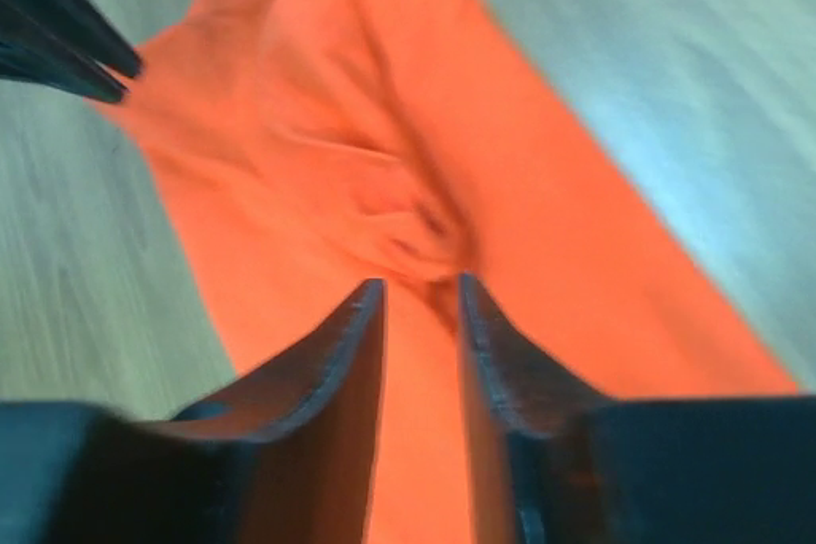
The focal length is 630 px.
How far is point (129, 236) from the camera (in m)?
0.368
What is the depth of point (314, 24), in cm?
28.9
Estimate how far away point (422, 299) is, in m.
0.258
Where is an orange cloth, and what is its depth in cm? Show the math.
Pixel: (338, 123)
Endpoints: (231, 357), (562, 107)
Size in the image = sqrt((562 - 231)^2 + (357 - 107)^2) = 415 px
True size ≈ 19.3 cm
Distance from the camera = focal length * true size / size in the image = 630 * 19.3 / 415 = 29.3 cm
